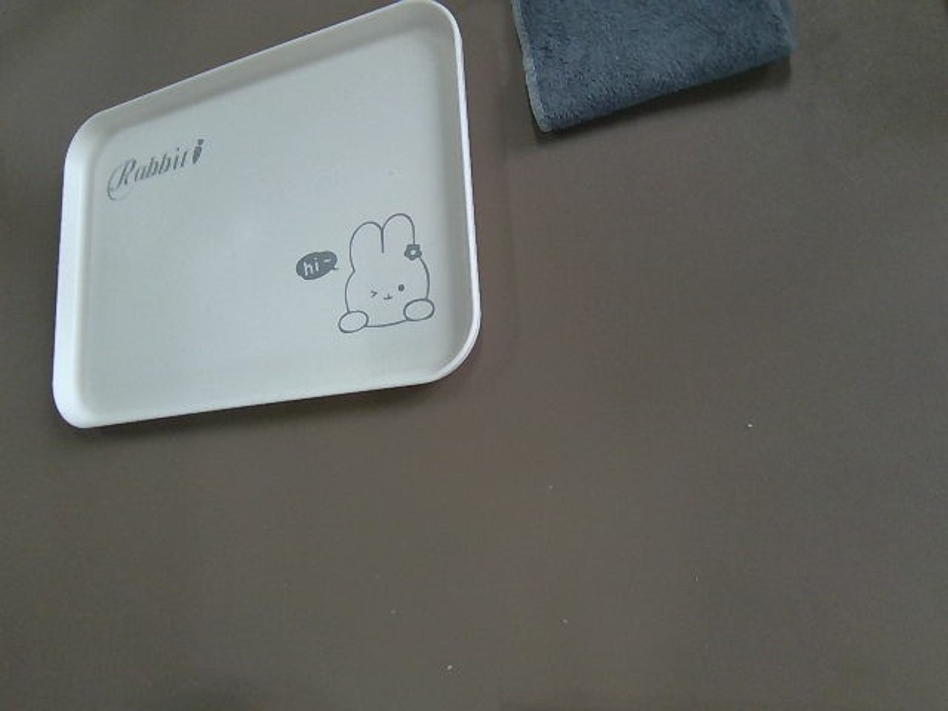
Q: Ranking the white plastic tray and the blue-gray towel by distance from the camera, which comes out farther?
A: the white plastic tray
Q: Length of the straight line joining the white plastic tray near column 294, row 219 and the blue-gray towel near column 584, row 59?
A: approx. 190 mm
